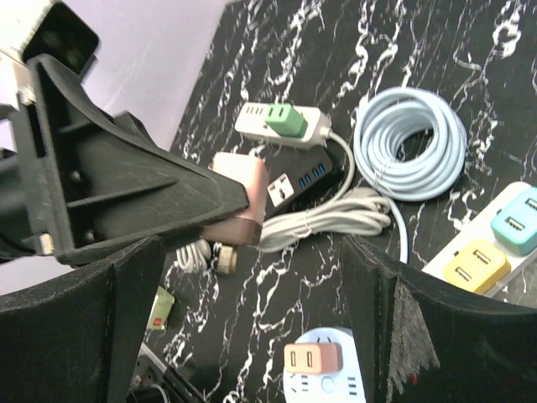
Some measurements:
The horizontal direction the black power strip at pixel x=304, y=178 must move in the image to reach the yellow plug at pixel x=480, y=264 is right.
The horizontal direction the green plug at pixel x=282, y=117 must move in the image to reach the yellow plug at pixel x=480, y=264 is right.
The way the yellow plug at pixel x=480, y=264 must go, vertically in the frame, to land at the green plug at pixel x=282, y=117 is up.
